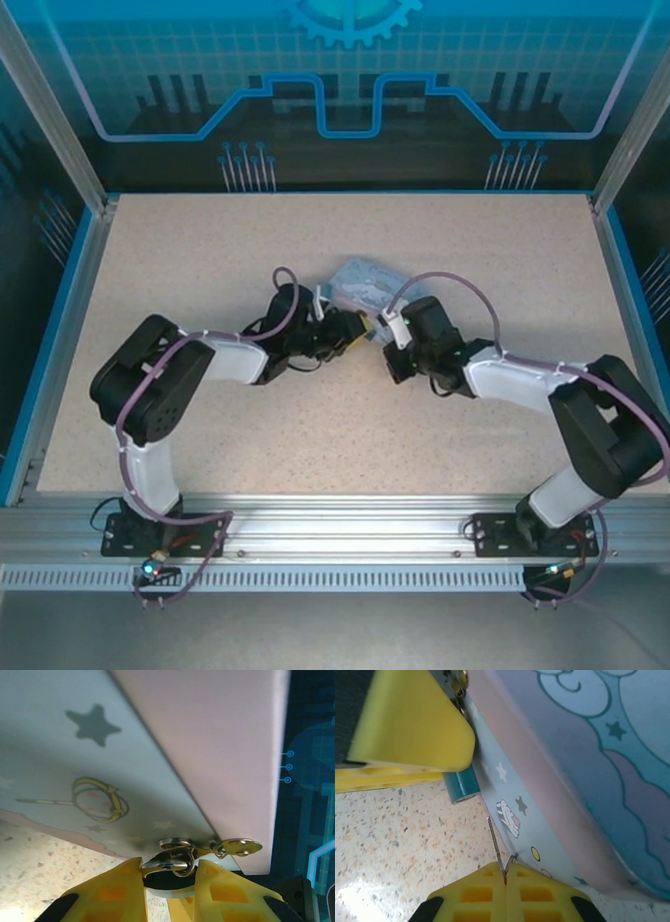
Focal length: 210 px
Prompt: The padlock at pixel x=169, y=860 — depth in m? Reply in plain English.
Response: The distance between the lens and the padlock at pixel x=169, y=860 is 0.079 m.

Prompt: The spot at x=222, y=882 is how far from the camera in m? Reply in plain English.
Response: From the lens, the spot at x=222, y=882 is about 0.069 m away.

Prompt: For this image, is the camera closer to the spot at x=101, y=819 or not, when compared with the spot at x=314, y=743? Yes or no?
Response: Yes.

